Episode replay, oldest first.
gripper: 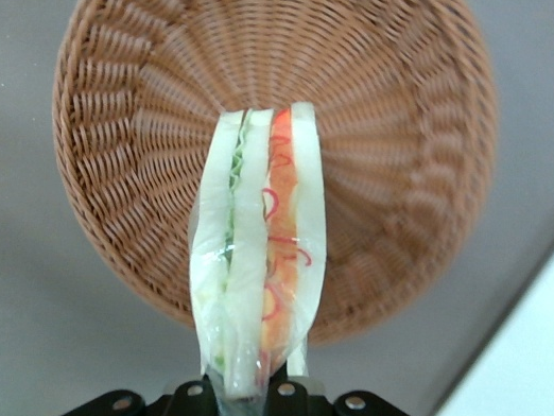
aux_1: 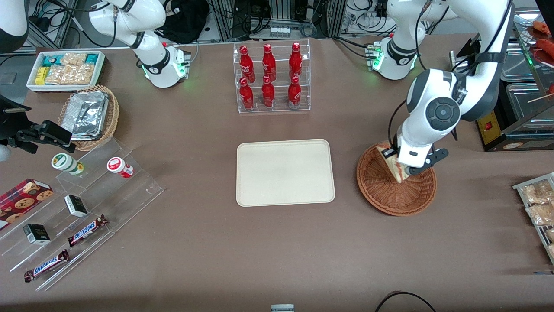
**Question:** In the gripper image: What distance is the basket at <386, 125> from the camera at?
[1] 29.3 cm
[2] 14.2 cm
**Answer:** [1] 29.3 cm

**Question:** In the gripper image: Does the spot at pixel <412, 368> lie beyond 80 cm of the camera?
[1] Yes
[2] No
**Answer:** [2] No

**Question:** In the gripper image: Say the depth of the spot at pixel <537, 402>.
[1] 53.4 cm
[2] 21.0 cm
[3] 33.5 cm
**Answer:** [3] 33.5 cm

